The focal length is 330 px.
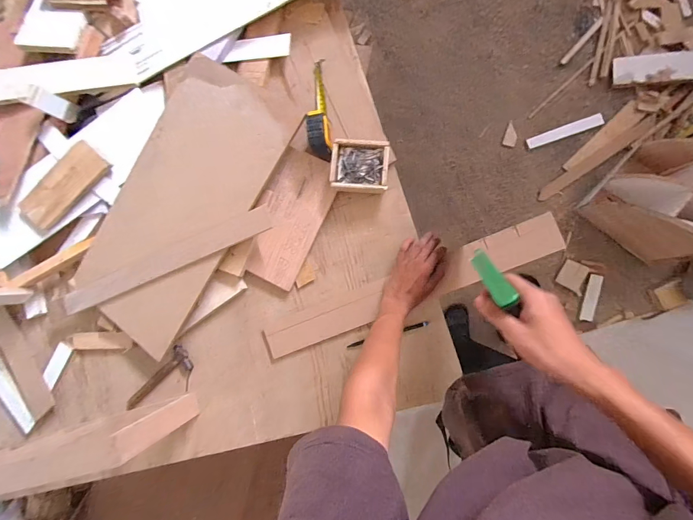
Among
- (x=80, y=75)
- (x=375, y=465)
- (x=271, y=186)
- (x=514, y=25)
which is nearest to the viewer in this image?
(x=375, y=465)

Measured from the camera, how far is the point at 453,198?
140.6cm

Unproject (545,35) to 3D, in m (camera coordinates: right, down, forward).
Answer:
(0.788, -0.888, 1.318)

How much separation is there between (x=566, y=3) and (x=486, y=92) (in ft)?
1.44

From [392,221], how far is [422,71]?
3.538 feet

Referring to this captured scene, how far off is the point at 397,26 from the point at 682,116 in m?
1.13

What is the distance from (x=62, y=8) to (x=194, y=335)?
2.716ft

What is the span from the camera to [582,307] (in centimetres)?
126.3

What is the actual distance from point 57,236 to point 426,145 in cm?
129.1

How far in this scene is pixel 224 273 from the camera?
27.82 inches

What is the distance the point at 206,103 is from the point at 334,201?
1.140ft

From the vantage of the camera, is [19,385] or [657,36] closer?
[19,385]

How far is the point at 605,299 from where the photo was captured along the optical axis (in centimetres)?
124.8

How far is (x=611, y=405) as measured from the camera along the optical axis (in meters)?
0.31

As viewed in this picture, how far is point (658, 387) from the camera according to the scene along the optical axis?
119.5 cm

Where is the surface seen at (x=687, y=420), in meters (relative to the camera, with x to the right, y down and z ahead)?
(1.157, 0.544, 1.128)

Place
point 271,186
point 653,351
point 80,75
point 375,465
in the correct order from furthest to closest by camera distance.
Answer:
point 653,351, point 80,75, point 271,186, point 375,465

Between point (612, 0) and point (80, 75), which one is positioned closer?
point (80, 75)

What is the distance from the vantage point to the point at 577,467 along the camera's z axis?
30.5 cm

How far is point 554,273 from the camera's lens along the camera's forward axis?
128.2 cm

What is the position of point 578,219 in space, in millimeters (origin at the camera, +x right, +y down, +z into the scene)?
(880, -154, 1262)

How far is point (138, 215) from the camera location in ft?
2.55

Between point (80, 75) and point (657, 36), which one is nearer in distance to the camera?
point (80, 75)
